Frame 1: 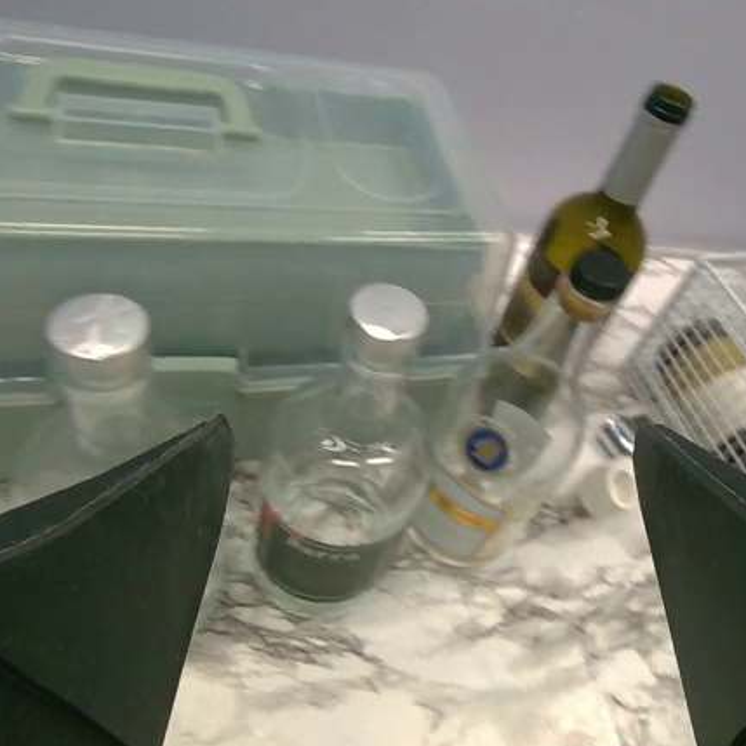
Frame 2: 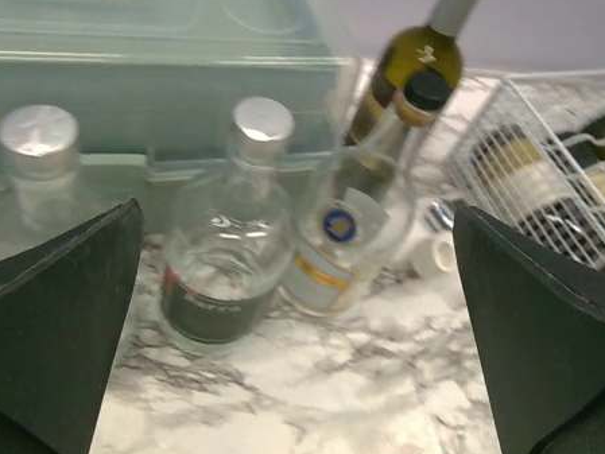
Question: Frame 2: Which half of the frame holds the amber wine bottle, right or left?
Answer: Right

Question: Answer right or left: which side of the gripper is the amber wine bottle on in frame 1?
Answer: Right

